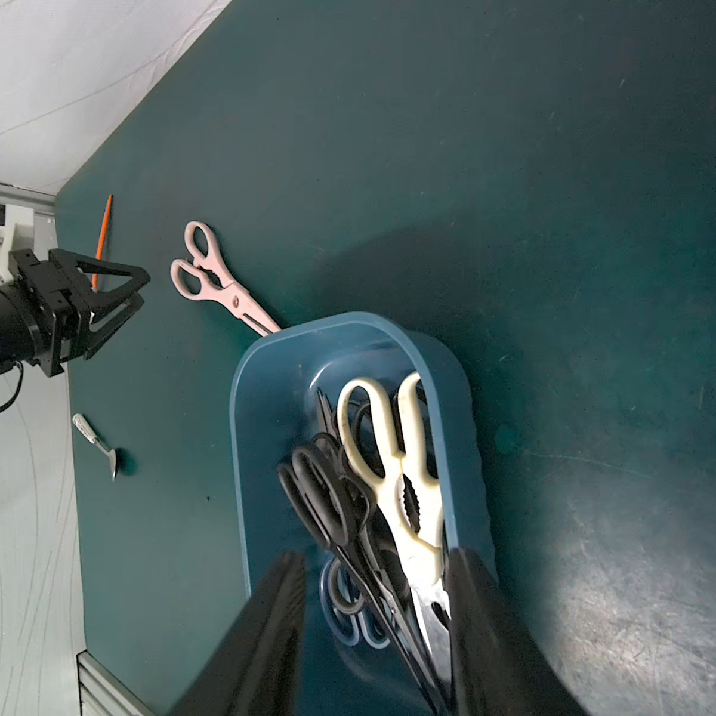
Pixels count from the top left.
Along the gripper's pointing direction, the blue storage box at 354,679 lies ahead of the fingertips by 3.7 inches.
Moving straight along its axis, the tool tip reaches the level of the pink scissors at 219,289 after 12.2 inches.
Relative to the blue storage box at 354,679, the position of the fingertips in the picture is higher.
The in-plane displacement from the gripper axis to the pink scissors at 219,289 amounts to 5.4 inches to the left and 1.4 inches down.
